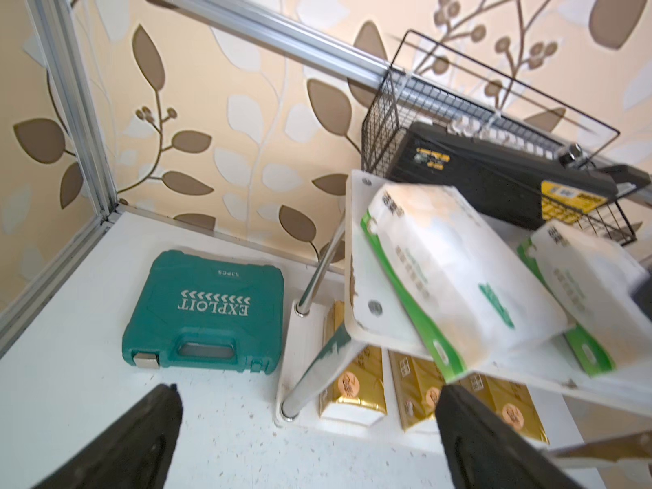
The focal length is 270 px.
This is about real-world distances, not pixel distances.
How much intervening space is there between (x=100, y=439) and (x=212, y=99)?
0.496 m

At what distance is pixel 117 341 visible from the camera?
0.431 meters

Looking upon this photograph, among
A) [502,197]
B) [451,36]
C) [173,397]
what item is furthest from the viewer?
[451,36]

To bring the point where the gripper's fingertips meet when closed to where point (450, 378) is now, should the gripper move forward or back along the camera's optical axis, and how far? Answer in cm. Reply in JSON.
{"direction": "forward", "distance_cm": 8.5}

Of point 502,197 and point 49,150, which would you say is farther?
point 49,150

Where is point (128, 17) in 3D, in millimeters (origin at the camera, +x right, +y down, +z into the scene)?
(-291, -313, 384)

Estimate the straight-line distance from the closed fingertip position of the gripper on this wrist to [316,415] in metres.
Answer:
0.367

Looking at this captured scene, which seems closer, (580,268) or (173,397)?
(173,397)

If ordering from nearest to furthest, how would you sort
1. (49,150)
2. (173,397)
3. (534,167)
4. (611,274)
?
(173,397) < (611,274) < (534,167) < (49,150)

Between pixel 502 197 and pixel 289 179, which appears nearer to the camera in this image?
pixel 502 197

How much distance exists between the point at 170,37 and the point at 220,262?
0.352 metres

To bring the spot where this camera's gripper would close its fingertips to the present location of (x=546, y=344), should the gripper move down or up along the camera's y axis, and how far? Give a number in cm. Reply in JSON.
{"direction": "down", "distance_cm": 3.2}

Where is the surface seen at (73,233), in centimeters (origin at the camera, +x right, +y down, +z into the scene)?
(-53.0, -2.2, 54.2)

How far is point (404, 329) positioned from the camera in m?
0.208

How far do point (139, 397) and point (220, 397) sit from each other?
0.117 metres

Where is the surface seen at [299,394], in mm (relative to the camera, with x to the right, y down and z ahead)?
(-34, 177, 342)

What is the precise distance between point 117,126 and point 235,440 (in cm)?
55.6

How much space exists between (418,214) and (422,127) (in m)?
0.143

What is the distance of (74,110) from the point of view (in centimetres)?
44.7

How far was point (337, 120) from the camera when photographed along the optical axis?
1.537 ft

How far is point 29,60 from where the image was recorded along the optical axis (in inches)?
14.55

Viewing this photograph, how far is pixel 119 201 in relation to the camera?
2.009 feet

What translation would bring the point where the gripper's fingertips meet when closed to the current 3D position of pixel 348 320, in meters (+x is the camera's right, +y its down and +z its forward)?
(0.022, 0.003, 0.109)

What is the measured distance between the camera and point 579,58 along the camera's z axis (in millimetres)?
401

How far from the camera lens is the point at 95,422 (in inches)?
14.29

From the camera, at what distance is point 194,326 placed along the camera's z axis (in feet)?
1.428

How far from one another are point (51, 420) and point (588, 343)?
62.0 cm
